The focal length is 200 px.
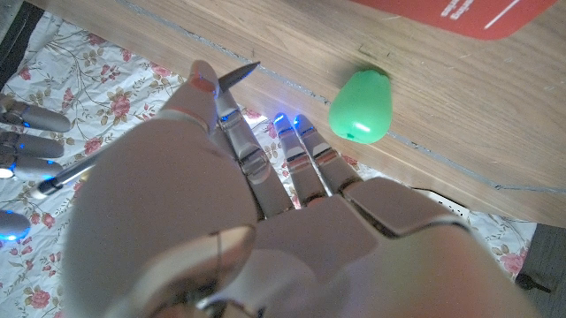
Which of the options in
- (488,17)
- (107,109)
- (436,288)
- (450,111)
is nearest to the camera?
(436,288)

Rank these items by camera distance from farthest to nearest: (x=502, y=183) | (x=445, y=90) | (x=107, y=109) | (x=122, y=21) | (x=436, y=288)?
(x=107, y=109)
(x=122, y=21)
(x=502, y=183)
(x=445, y=90)
(x=436, y=288)

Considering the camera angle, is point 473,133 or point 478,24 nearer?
point 478,24

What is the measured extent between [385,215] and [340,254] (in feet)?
0.067

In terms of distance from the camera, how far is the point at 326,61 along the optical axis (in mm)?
245

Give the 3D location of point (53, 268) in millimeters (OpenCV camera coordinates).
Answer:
(-599, 258, 527)

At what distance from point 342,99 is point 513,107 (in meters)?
0.159

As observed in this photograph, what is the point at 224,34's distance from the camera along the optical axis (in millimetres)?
284

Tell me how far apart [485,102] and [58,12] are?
0.890m

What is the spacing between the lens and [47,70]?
1.822ft

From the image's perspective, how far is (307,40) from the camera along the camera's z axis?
0.226 meters

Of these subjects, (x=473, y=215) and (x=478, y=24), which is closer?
(x=478, y=24)

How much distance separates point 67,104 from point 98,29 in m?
0.217

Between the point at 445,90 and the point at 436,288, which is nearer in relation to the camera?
the point at 436,288

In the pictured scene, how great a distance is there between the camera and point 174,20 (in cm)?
30.7

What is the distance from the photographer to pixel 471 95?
200 mm

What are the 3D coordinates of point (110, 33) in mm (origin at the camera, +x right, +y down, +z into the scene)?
(-410, -294, 484)

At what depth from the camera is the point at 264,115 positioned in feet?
1.904

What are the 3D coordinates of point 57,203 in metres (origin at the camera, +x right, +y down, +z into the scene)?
(-0.601, 0.100, 0.539)

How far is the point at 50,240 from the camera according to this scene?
532mm

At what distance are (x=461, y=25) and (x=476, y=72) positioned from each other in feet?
0.325

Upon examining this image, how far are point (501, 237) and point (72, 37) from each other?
1.340 meters

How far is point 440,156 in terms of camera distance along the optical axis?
350 millimetres
